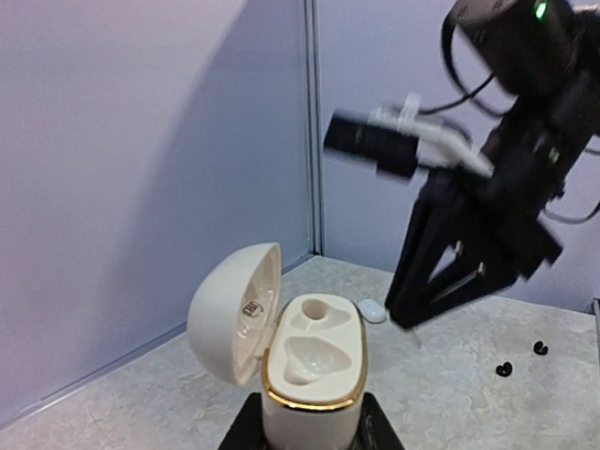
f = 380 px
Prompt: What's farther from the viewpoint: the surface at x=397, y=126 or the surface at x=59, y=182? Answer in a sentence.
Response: In terms of distance to the camera, between the surface at x=397, y=126 and the surface at x=59, y=182 the larger belongs to the surface at x=59, y=182.

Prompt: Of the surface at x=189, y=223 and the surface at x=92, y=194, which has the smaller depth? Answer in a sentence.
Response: In the comparison between the surface at x=189, y=223 and the surface at x=92, y=194, the closer to the camera is the surface at x=92, y=194.

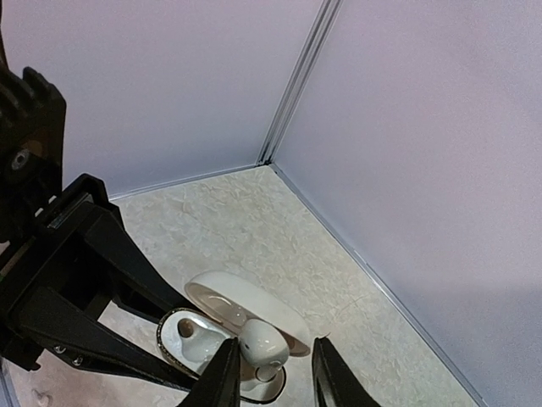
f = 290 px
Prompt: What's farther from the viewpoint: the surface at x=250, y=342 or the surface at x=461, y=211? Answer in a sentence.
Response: In terms of distance to the camera, between the surface at x=250, y=342 and the surface at x=461, y=211 the larger belongs to the surface at x=461, y=211.

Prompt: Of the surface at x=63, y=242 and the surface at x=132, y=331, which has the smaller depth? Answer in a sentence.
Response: In the comparison between the surface at x=63, y=242 and the surface at x=132, y=331, the closer to the camera is the surface at x=63, y=242.

